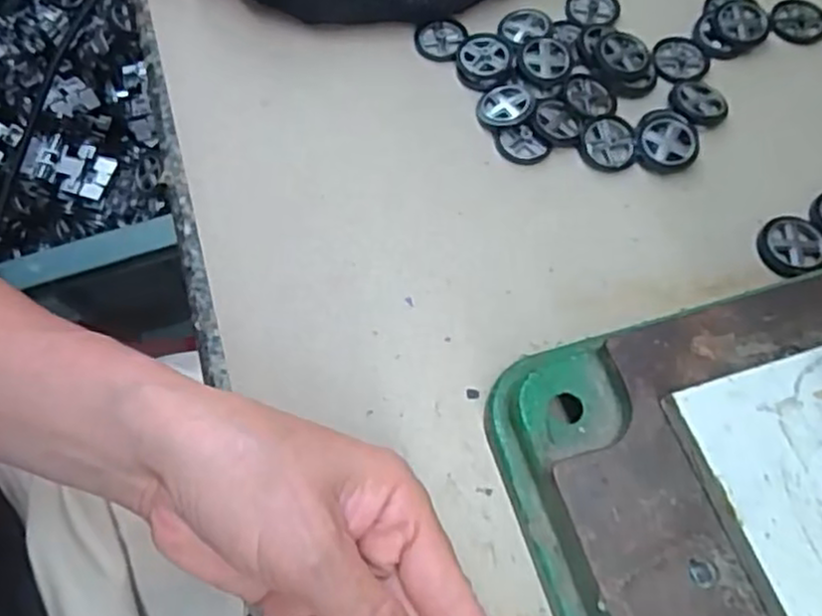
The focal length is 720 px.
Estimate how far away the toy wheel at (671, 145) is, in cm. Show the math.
Edge pixels: (667, 109), (667, 174)
Physical size ≈ 3.1 cm
Size in pixels = 174 − 109 = 65 px
Depth = focal length × physical size ÷ size in pixels = 720 × 3.1 ÷ 65 = 34.3 cm
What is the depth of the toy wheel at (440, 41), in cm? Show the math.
Edge pixels: (413, 39), (467, 39)
Physical size ≈ 2.8 cm
Size in pixels = 467 − 413 = 54 px
Depth = focal length × physical size ÷ size in pixels = 720 × 2.8 ÷ 54 = 37.3 cm
